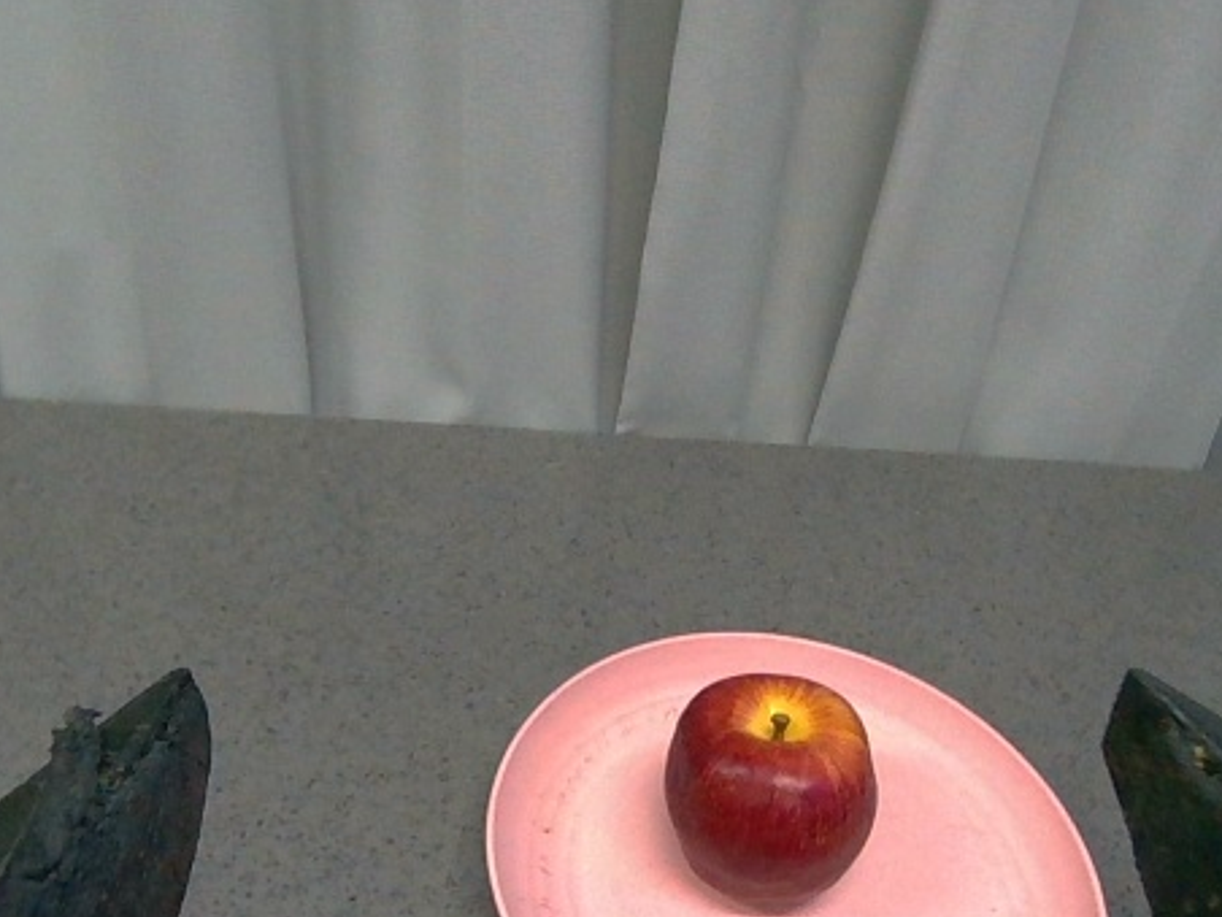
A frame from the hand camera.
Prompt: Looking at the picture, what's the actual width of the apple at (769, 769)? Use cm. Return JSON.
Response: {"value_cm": 7.2}

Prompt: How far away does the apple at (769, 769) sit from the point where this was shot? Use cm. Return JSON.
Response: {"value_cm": 36.6}

